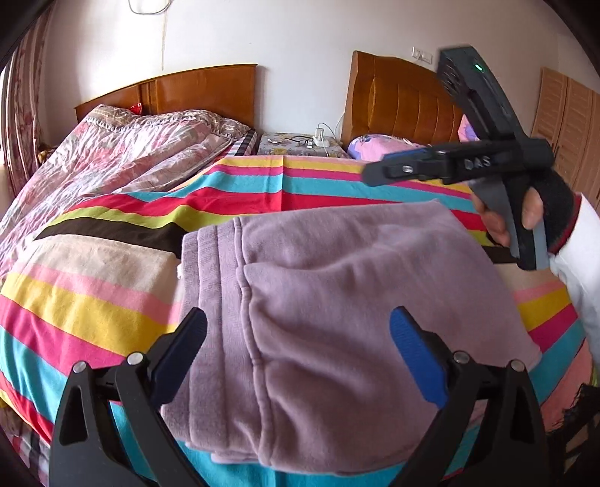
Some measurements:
Estimate the camera's range to the spot at (257, 123). I need it in centimetres.
Answer:
138.8
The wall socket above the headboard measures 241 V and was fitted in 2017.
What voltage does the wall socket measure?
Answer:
The wall socket measures 241 V.
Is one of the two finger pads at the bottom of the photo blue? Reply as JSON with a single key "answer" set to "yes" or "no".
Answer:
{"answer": "yes"}
I'm wondering how far the spot at (410, 309) is from the point located at (337, 299). I need it in centimetres.
Answer:
6.0
Along the viewing direction, how far away is the point located at (210, 270)? I need it in centimetres.
Answer:
16.8
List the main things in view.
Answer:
Folded cloth, striped cover, headboards, pillows, handheld device, hand, gripper jaws, curtain
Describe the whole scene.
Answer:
A folded piece of soft mauve fabric lies on a colourful striped cover in a bedroom. A hand on the right holds a dark handheld device, and two gripper jaws reach in from the bottom. Behind them are wooden headboards, pillows and a pale wall.
